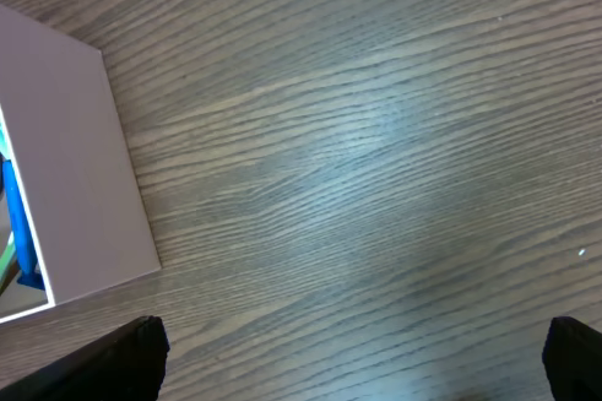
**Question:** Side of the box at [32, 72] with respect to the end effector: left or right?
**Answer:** left

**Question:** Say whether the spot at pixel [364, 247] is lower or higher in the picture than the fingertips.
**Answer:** higher

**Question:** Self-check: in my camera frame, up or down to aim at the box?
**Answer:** up

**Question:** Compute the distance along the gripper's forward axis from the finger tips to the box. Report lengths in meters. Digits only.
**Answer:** 0.182

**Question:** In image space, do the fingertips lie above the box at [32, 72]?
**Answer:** no

